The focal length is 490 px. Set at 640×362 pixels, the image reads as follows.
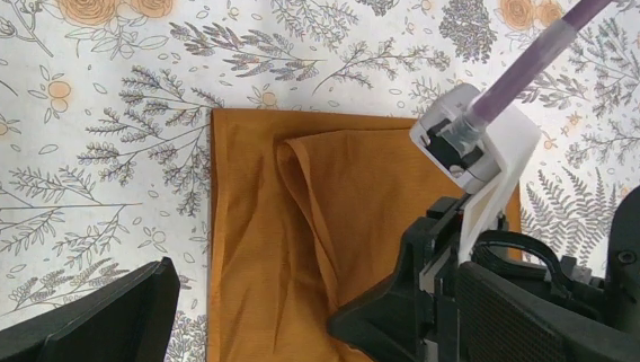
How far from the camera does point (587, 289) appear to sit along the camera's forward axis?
20.5 centimetres

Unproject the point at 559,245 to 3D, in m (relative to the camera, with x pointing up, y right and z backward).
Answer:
(-0.060, 0.222, -0.444)

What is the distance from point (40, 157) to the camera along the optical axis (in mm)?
304

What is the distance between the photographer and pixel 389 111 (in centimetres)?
39.4

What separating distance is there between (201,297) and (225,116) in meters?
0.127

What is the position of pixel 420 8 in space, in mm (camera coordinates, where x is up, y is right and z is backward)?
(144, 85, -413)

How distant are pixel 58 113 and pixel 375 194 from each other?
0.229m

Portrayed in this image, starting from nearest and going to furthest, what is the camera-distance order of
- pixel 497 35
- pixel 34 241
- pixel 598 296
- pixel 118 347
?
1. pixel 118 347
2. pixel 598 296
3. pixel 34 241
4. pixel 497 35

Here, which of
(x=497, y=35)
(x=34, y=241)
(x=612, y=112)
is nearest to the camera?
(x=34, y=241)

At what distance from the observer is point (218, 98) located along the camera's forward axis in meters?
0.347

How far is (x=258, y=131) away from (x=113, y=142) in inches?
3.85

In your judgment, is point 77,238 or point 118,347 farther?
point 77,238

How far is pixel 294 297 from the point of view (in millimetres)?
351

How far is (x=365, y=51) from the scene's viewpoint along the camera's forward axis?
0.391 metres

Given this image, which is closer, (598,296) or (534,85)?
(598,296)

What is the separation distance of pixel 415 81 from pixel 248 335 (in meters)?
0.240

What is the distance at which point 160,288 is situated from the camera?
13.3cm

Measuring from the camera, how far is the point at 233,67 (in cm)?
35.3

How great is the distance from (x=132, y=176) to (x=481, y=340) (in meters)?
0.263

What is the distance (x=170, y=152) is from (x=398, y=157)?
6.87 inches

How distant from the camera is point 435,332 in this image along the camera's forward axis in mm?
235

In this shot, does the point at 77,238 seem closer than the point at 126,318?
No

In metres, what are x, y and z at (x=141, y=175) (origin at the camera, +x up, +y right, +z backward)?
(0.004, -0.119, -0.324)
